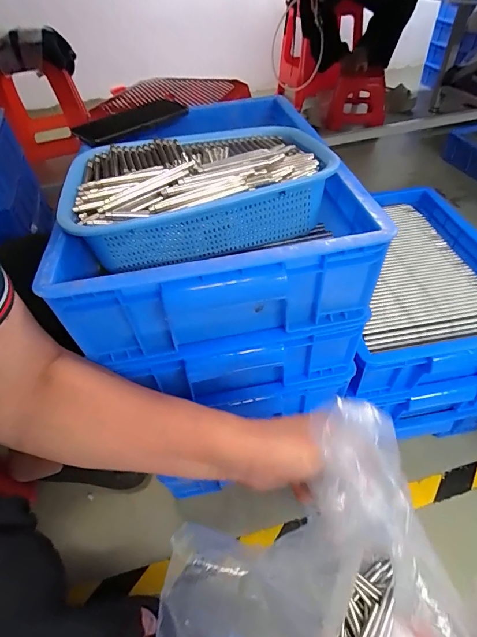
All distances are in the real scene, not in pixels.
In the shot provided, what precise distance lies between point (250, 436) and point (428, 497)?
0.509 meters

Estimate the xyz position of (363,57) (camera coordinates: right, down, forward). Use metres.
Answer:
(0.538, -1.121, 1.509)

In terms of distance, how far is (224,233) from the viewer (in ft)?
1.150

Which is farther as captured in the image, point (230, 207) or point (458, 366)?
point (458, 366)

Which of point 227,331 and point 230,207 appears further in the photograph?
point 227,331

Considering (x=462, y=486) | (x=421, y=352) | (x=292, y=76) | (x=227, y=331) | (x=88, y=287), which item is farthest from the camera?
(x=292, y=76)

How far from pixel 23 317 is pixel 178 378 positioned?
6.30 inches

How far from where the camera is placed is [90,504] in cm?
64.8

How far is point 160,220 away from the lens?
1.051 feet

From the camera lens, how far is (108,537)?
2.033 ft

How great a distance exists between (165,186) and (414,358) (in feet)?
1.226

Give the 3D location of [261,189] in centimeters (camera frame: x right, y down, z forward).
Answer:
(2.1, -12.0, 32.6)

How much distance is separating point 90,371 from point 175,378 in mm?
97

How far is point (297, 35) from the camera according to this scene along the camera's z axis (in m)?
1.459

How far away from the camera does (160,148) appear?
0.426 m

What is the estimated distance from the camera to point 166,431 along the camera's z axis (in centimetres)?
29.0

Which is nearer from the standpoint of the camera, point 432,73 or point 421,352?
point 421,352

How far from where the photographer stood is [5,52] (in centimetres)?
117.4

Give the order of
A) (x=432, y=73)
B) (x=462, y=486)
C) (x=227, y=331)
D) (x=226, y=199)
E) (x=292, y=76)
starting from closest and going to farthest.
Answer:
(x=226, y=199), (x=227, y=331), (x=462, y=486), (x=292, y=76), (x=432, y=73)

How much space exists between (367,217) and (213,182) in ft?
0.486

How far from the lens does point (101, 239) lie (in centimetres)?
32.5

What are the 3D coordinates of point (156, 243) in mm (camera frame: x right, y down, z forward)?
(-79, -73, 340)

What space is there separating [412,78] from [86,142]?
2.499m
